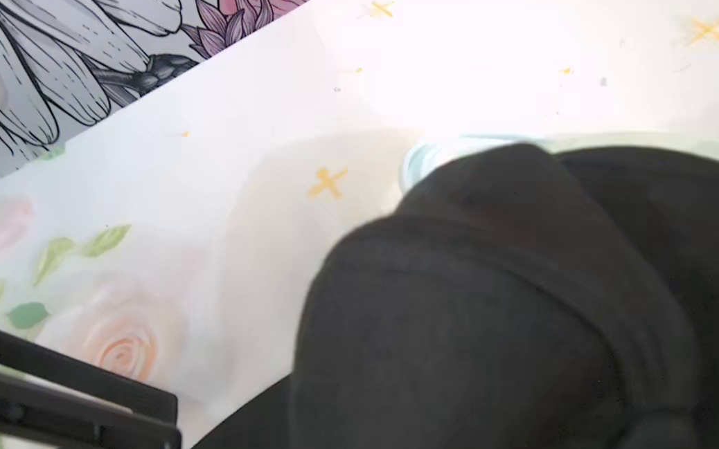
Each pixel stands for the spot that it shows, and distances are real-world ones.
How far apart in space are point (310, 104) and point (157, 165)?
105 mm

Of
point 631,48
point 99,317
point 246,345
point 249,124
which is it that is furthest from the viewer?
point 249,124

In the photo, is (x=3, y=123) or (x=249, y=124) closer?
(x=249, y=124)

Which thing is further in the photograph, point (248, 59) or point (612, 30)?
point (248, 59)

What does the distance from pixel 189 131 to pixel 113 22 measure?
0.326 feet

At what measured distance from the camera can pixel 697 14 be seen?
25.2 centimetres

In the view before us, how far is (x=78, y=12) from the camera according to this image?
370mm

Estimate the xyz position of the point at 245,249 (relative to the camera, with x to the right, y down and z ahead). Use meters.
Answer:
(-0.061, 0.015, 0.274)

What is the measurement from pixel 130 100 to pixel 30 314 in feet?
0.587

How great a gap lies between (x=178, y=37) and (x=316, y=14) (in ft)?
0.362

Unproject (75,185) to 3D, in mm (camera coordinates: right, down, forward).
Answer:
(-179, -19, 342)

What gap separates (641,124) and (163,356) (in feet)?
0.881

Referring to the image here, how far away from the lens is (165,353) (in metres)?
0.252

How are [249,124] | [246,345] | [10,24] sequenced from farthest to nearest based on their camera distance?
[10,24] → [249,124] → [246,345]

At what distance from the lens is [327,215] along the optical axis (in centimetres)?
26.8

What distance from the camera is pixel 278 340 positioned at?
0.762 feet

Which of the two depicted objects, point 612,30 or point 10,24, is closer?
point 612,30

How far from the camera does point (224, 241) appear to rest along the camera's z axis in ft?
0.927

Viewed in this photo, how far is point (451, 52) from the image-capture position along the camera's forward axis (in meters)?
0.307

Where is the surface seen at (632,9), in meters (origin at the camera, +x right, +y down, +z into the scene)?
(0.161, -0.117, 0.272)

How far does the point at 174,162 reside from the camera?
330 mm

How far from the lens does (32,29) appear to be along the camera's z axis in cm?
36.6

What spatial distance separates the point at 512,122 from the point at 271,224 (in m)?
0.145
